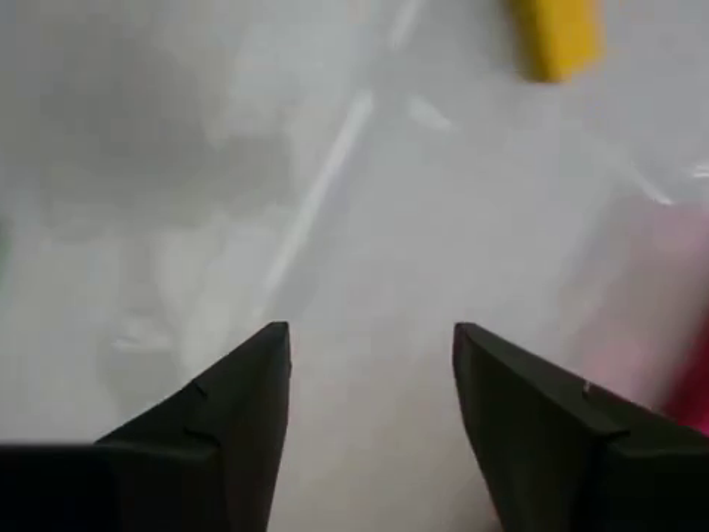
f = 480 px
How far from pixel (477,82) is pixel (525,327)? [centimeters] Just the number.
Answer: 12.8
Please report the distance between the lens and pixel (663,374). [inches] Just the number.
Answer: 12.5
